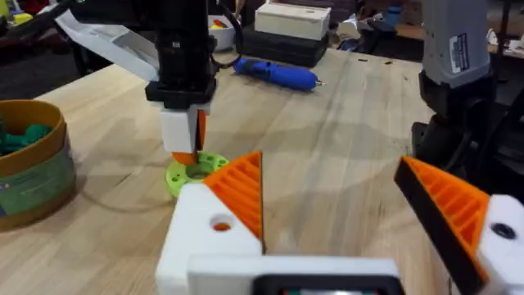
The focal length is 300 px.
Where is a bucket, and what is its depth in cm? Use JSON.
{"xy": [33, 165], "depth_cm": 30.9}
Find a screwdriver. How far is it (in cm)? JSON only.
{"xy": [274, 74], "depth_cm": 66.8}
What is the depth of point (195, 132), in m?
0.362
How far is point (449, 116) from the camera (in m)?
0.402
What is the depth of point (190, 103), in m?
0.320
